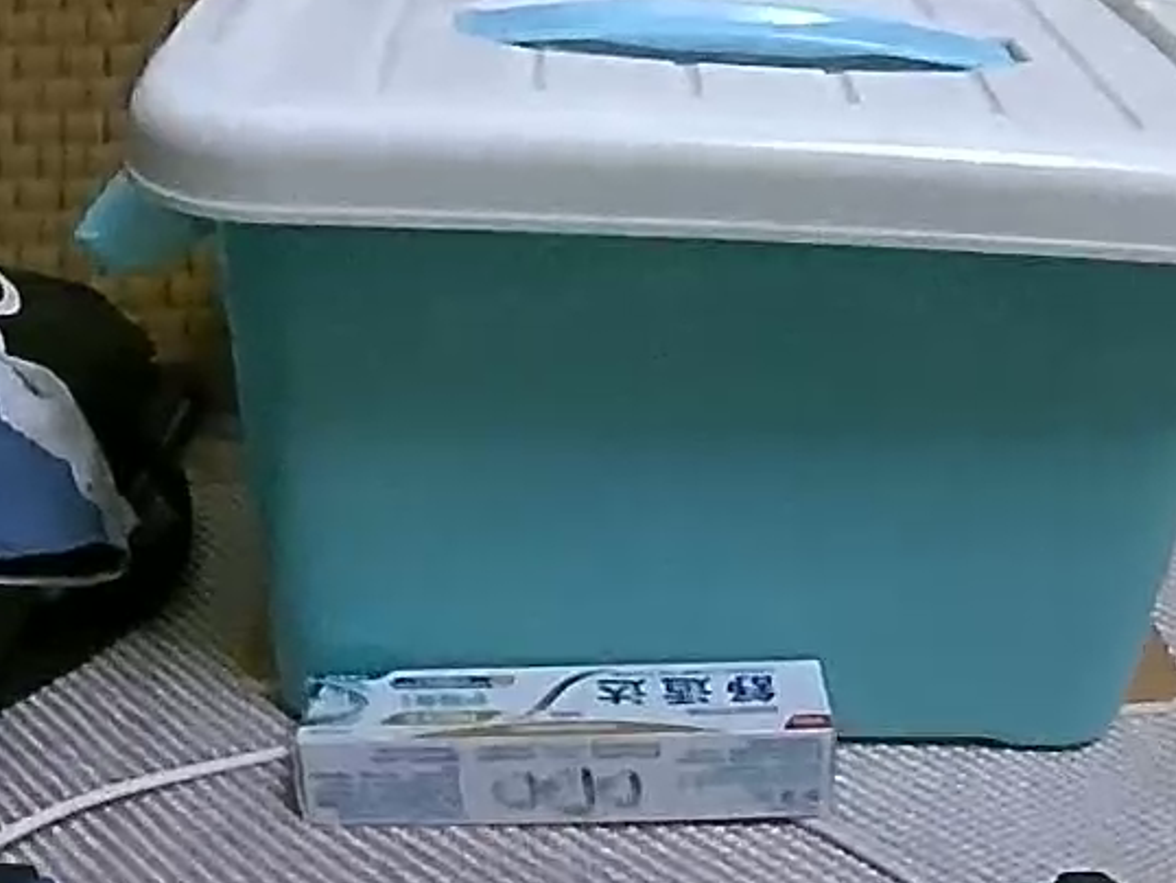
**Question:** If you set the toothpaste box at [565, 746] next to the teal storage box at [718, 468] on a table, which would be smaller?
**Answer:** the toothpaste box

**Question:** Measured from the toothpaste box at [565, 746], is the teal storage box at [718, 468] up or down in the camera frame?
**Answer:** up

